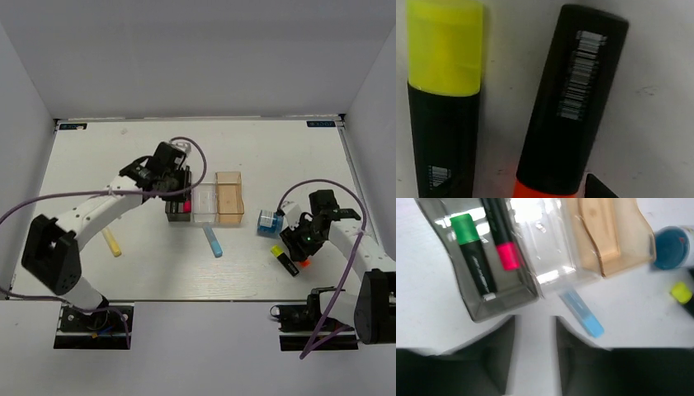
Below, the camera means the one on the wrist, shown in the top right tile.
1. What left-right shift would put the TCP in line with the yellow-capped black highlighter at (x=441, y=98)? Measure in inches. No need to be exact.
left by 1 inch
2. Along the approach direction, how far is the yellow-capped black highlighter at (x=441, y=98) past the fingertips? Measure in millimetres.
around 14 millimetres
